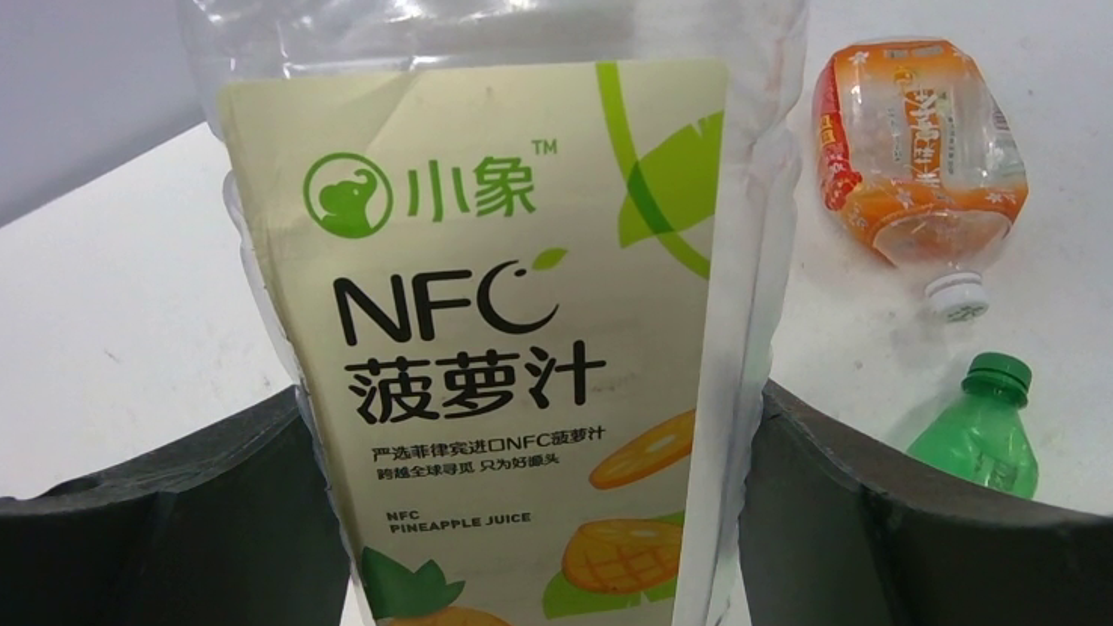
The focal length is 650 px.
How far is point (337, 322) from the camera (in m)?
0.076
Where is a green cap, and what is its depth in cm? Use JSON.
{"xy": [1002, 370], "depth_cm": 35.7}
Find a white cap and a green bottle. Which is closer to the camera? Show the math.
White cap: pixel (952, 293), depth ≈ 37.9 cm
Green bottle: pixel (975, 445), depth ≈ 33.1 cm
Comparison: 33.1 < 37.9
Answer: green bottle
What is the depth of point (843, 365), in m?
0.412
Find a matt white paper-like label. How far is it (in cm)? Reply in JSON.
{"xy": [477, 202], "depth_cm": 7.1}
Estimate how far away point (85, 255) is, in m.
0.534
